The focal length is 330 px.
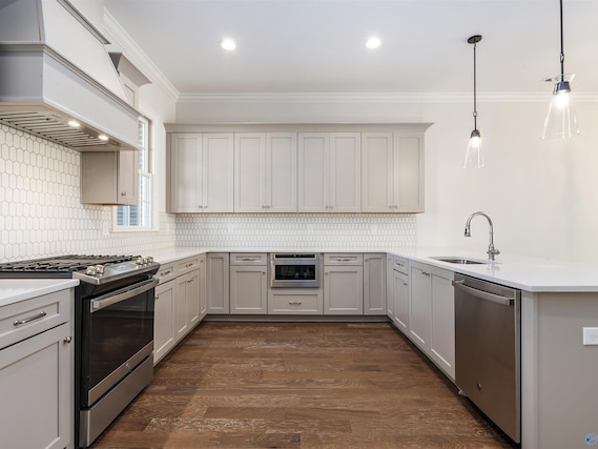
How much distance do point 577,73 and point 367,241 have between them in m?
3.20

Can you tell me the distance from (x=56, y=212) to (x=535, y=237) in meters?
5.49

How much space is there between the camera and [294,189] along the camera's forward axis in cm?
439

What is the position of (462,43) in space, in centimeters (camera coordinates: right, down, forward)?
(161, -178, 333)

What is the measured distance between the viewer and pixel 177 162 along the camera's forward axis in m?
4.38

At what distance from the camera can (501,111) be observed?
4669 mm

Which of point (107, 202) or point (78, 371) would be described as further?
point (107, 202)

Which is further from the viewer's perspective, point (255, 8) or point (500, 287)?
point (255, 8)

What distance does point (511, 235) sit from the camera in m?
4.65

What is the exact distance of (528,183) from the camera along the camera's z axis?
466 centimetres

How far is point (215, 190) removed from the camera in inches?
173

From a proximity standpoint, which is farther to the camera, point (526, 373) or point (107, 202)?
point (107, 202)

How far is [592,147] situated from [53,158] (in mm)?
6263

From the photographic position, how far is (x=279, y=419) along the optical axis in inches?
82.7

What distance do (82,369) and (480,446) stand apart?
7.12 feet

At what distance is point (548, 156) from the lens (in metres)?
4.65

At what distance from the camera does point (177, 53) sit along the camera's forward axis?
345cm

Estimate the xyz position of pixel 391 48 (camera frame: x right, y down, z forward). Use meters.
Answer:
(0.93, -1.78, 3.40)

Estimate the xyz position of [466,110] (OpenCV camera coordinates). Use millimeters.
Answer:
(2315, -1575, 4682)

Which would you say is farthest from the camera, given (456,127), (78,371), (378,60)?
(456,127)

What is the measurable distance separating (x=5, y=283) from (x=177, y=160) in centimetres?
306

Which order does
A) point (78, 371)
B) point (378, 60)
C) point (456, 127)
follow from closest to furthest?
1. point (78, 371)
2. point (378, 60)
3. point (456, 127)

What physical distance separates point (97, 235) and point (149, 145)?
1.66 meters
